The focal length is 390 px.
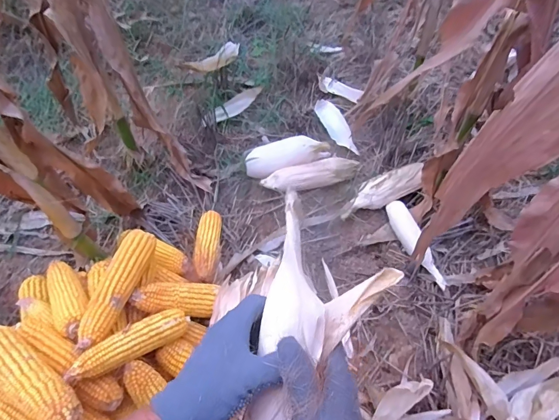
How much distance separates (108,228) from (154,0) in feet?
3.496

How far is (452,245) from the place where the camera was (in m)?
0.959

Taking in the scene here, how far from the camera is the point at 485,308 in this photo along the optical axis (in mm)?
669

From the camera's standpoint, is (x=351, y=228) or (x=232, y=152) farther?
(x=232, y=152)

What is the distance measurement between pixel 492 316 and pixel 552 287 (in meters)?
0.130

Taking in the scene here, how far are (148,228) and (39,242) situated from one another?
0.274m

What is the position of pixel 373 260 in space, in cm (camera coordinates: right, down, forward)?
(22.1, 12.0, 91.5)

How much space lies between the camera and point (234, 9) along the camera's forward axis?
1.530 m

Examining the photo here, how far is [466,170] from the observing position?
0.433 meters

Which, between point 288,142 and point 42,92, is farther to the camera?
point 42,92

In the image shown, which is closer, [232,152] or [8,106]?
[8,106]

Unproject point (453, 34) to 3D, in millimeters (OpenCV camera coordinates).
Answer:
(263, -265, 585)

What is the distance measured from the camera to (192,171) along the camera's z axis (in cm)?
101.0

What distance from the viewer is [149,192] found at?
3.411ft

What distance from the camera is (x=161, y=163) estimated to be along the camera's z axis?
107.2cm

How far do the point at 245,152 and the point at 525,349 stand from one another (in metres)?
0.809

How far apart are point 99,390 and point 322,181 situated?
2.278 ft

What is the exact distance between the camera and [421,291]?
87.4 cm

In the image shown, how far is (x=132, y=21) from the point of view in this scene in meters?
1.403

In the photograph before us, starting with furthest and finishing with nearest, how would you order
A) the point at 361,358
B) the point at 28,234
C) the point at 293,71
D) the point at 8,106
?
the point at 293,71, the point at 28,234, the point at 361,358, the point at 8,106

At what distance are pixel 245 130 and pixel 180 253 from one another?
469 millimetres

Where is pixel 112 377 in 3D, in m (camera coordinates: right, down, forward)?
(-0.262, 0.262, 0.606)

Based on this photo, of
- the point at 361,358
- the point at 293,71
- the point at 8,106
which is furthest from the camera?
the point at 293,71
